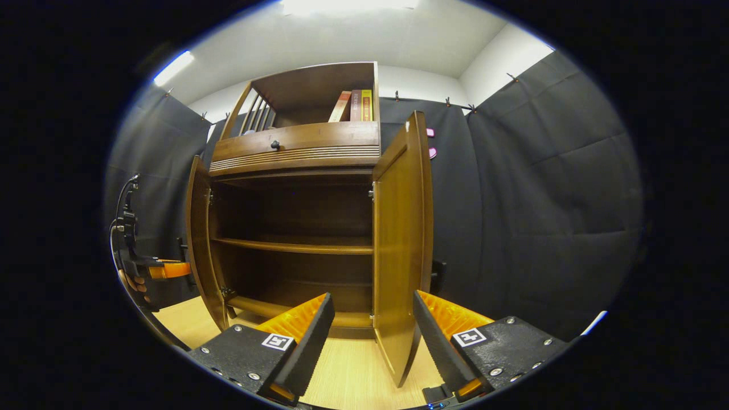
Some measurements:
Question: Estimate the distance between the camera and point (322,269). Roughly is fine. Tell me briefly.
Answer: 0.81 m.

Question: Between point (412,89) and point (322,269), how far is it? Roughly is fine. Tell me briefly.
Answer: Around 2.18 m.

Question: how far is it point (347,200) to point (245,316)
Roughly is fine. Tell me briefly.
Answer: Straight line: 0.78 m.

